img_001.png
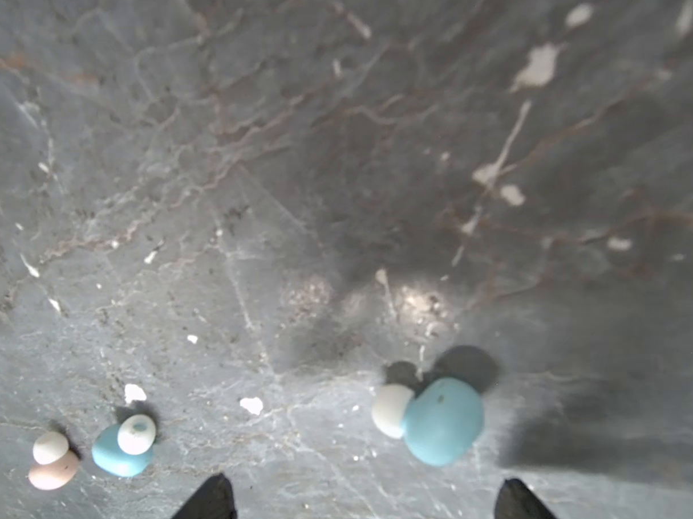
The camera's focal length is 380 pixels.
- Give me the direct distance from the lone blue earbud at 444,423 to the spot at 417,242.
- 0.041 m.
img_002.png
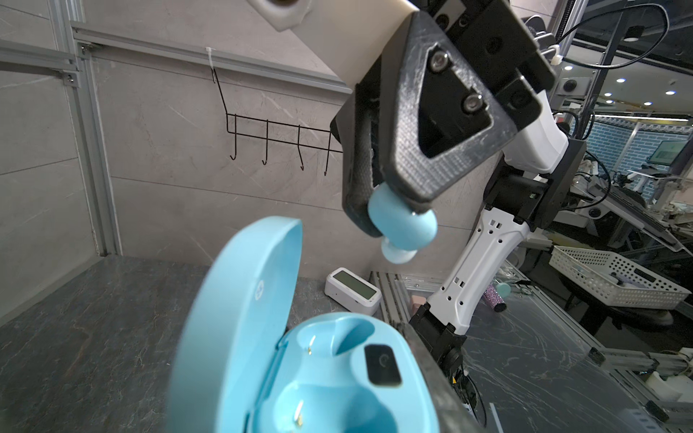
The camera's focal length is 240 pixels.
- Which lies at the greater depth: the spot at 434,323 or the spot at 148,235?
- The spot at 148,235.
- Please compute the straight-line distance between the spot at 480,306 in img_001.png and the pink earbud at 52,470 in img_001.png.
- 0.195 m.
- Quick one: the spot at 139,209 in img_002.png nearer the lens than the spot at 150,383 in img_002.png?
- No.
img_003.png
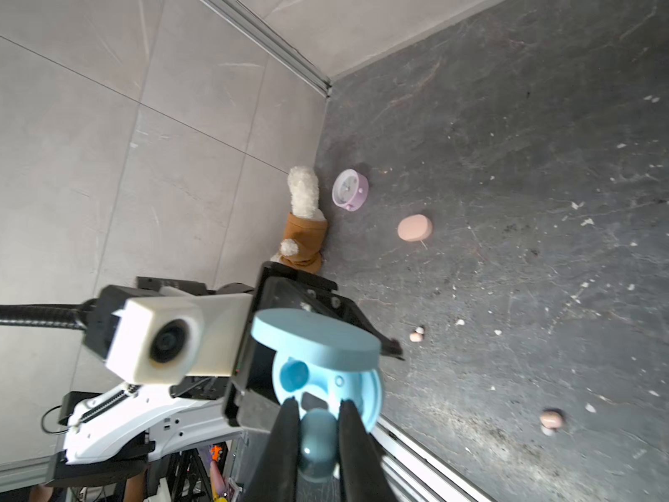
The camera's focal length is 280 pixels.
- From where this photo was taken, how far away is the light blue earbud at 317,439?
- 0.076 m.
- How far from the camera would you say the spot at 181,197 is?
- 0.664 m.
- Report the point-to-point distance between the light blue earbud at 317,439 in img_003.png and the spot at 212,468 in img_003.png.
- 1.071 m.
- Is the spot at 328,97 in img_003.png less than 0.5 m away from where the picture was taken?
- No.
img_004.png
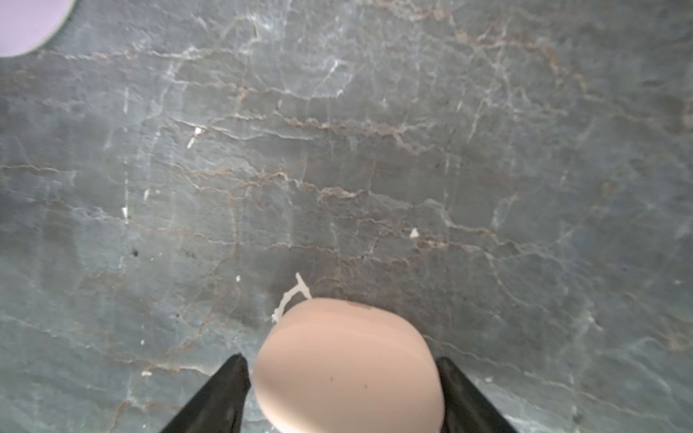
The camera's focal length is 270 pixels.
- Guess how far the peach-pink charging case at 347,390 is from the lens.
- 0.080 m.
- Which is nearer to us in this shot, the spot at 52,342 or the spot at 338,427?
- The spot at 338,427.
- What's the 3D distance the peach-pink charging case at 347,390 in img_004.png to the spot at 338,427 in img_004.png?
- 0.012 m.
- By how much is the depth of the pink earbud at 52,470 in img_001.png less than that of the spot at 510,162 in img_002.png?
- 0.181 m.
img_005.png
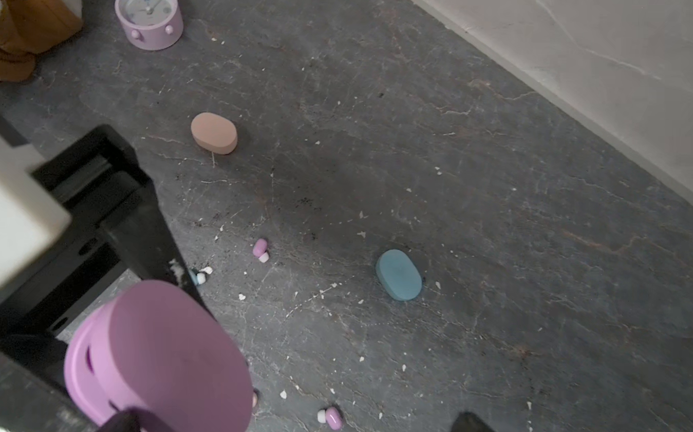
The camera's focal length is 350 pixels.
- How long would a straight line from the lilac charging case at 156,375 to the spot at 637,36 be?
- 0.641 m.
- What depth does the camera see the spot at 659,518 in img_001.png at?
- 0.089 m.
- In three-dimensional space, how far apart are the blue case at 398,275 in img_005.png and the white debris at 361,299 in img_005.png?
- 0.053 m.
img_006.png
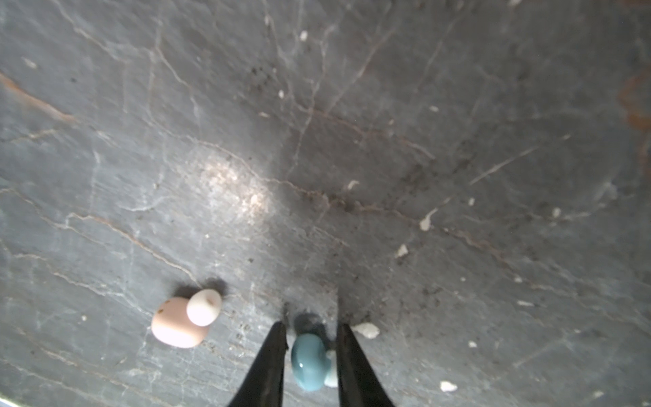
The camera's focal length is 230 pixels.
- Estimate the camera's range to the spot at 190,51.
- 0.064 m.
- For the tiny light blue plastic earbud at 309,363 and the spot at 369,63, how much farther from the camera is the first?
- 0.029 m.
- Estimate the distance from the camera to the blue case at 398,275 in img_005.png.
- 0.418 m.
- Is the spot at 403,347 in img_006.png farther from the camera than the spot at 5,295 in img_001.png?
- No.
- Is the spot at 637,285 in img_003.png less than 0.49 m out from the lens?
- Yes.
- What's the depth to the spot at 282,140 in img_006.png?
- 0.071 m.
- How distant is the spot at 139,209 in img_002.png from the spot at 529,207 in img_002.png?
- 0.867 m.
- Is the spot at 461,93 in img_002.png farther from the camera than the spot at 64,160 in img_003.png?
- No.
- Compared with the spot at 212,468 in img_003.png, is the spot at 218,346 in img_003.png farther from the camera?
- No.
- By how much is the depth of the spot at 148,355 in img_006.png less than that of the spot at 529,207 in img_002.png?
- 0.241 m.
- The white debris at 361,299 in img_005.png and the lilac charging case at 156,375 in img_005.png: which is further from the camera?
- The white debris.
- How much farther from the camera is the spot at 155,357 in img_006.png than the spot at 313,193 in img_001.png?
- 0.029 m.
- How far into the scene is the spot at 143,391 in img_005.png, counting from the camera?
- 0.100 m.
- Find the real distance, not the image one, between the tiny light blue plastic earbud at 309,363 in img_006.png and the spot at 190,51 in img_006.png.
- 0.108 m.
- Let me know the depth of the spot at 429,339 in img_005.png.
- 0.428 m.
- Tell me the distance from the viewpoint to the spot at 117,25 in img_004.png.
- 0.097 m.
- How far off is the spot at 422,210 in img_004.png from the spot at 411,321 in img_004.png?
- 0.040 m.
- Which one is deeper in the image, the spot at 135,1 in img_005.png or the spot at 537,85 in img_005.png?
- The spot at 537,85 in img_005.png.
